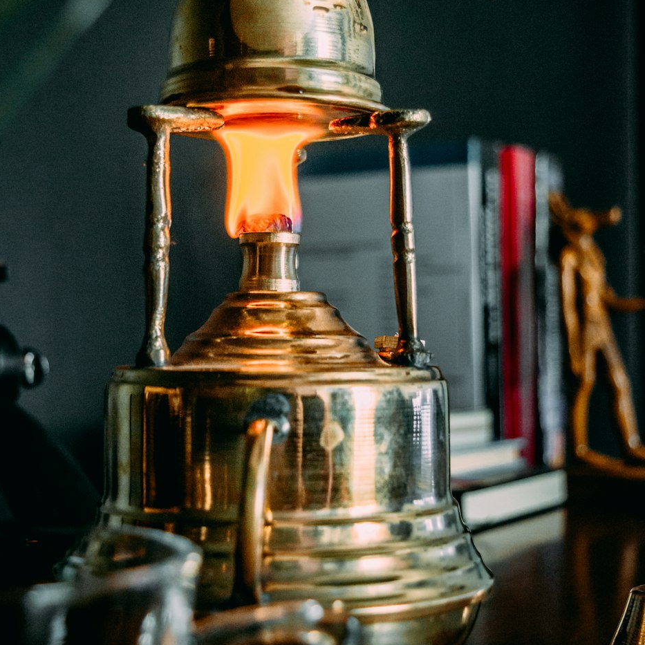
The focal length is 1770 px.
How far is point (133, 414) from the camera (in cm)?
57.1
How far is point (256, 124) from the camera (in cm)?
64.0
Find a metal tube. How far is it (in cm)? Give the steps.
Pixel: (160, 213)
Edge pixels: (149, 366), (169, 106)
Apparent size = sqrt((169 - 149)^2 + (366 - 106)^2) = 261 px
Actual size: about 8.7 cm
Depth = focal length * actual size / apparent size = 1770 * 8.7 / 261 = 59.0 cm
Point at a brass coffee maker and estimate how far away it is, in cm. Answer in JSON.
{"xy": [274, 350], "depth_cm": 57.5}
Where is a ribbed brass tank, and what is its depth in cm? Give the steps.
Pixel: (314, 473)
Edge pixels: (173, 362), (471, 617)
Apparent size = sqrt((471 - 173)^2 + (617 - 362)^2) = 392 px
Actual size: about 12.3 cm
Depth = focal length * actual size / apparent size = 1770 * 12.3 / 392 = 55.5 cm
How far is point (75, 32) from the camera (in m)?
0.846
